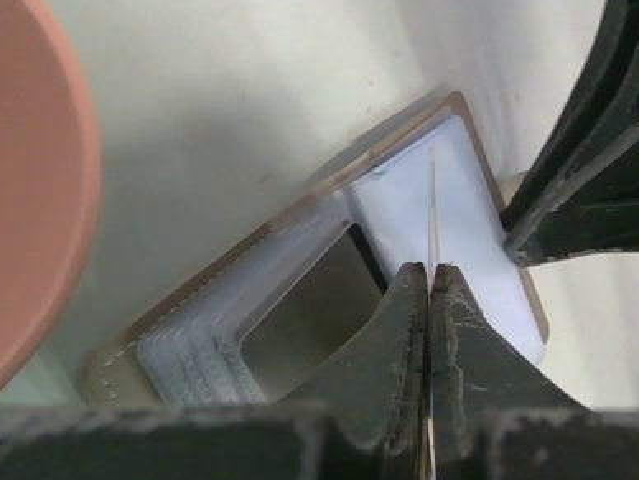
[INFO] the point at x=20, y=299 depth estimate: 4.0 inches
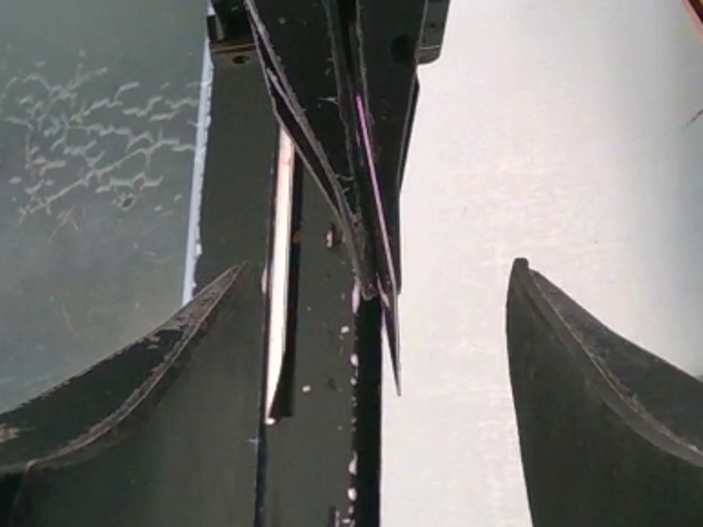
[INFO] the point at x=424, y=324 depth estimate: 16.0 inches
